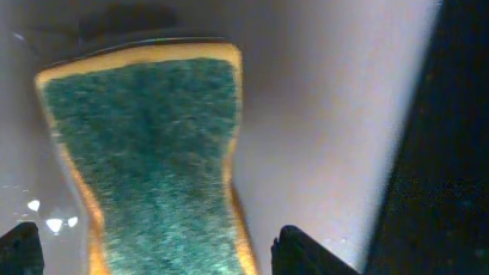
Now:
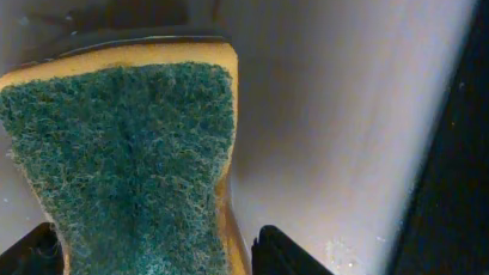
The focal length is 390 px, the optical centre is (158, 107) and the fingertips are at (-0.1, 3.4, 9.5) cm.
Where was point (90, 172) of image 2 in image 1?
[120, 150]
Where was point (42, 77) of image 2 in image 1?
[80, 71]
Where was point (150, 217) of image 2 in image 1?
[168, 189]
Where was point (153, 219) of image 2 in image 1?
[171, 191]
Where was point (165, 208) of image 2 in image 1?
[182, 181]
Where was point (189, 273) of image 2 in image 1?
[203, 234]
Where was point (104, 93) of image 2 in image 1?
[131, 85]
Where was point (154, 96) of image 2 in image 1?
[172, 86]
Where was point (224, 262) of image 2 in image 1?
[231, 225]
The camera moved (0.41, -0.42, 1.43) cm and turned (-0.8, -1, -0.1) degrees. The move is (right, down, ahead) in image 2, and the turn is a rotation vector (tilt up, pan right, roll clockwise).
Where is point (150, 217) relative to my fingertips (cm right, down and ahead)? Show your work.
In image 1: (168, 189)
Lens distortion: small
With the camera's turn undone = (168, 189) rotated by (0.8, 1, 0.1) degrees = (175, 183)
Shift in y = 183 - 217 = -34 px
Pixels from centre = 183 - 107 = 76 px
Depth = (focal length · move down - pixels from centre · move ahead) / shift = (390 · (-0.42) - 76 · 1.43) / (-34) = (-163.8 - 108.68) / (-34) = -272.48 / (-34) = 8.0 cm
Right of the camera = (x - centre x) · depth / focal length = (150 - 158) · 8.0 / 390 = -0.2 cm
Down from the camera = (y - centre y) · depth / focal length = (217 - 107) · 8.0 / 390 = 2.3 cm
Offset = (right, down, depth) - fingertips = (-0.2, 2.3, 8.0) - (-0.1, 3.4, 9.5) = (-0.1, -1.1, -1.5) cm
Between the fingers? maybe
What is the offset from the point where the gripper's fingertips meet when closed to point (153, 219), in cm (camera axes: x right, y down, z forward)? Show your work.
In image 1: (171, 191)
Lens distortion: small
With the camera's turn undone = (171, 191) rotated by (0.8, 1, 0.1) degrees = (178, 185)
Shift in y = 185 - 219 = -34 px
Pixels from centre = 185 - 107 = 78 px
Depth = (focal length · move down - pixels from centre · move ahead) / shift = (390 · (-0.42) - 78 · 1.43) / (-34) = (-163.8 - 111.54) / (-34) = -275.34 / (-34) = 8.1 cm
Right of the camera = (x - centre x) · depth / focal length = (153 - 158) · 8.1 / 390 = -0.1 cm
Down from the camera = (y - centre y) · depth / focal length = (219 - 107) · 8.1 / 390 = 2.3 cm
Offset = (right, down, depth) - fingertips = (-0.1, 2.3, 8.1) - (-0.1, 3.4, 9.5) = (0.0, -1.1, -1.4) cm
Between the fingers? maybe
